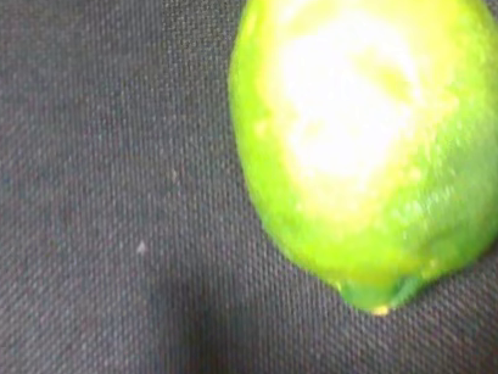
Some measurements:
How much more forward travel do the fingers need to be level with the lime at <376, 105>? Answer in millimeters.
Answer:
30
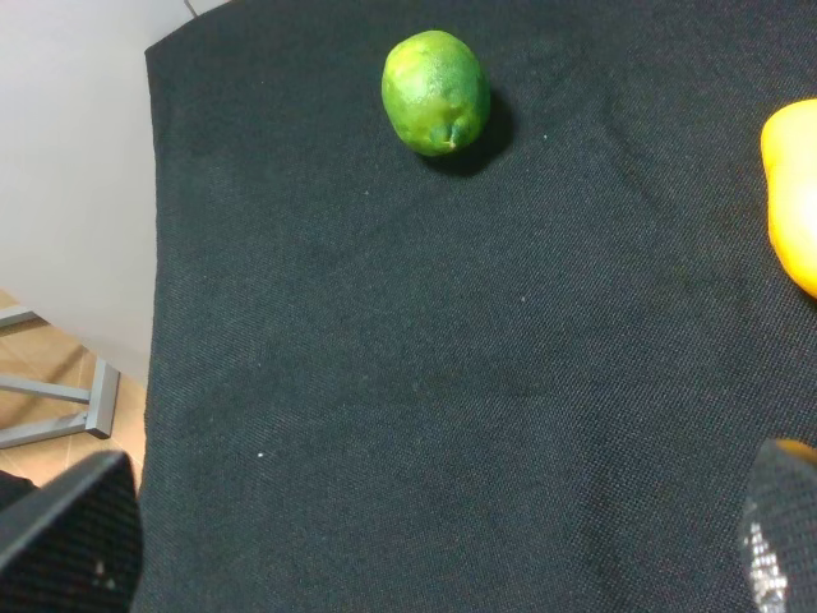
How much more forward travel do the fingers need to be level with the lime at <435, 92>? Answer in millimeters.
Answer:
346
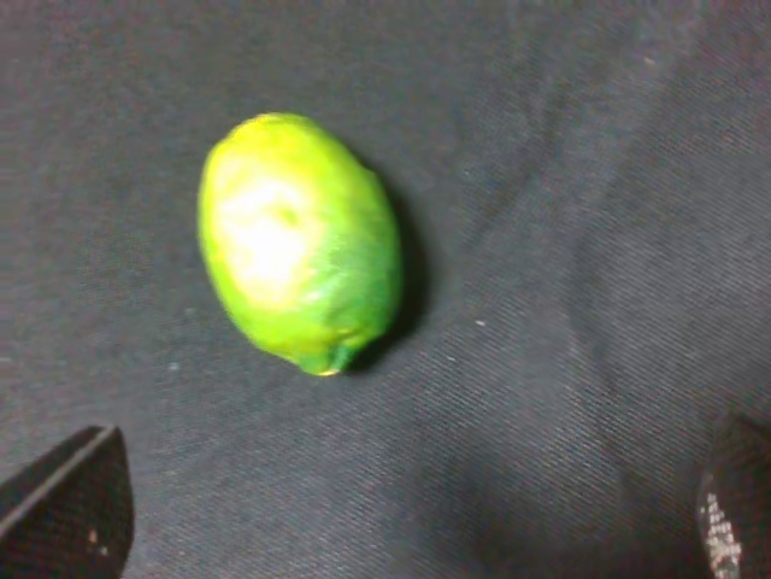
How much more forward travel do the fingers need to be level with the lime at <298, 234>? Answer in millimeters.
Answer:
102
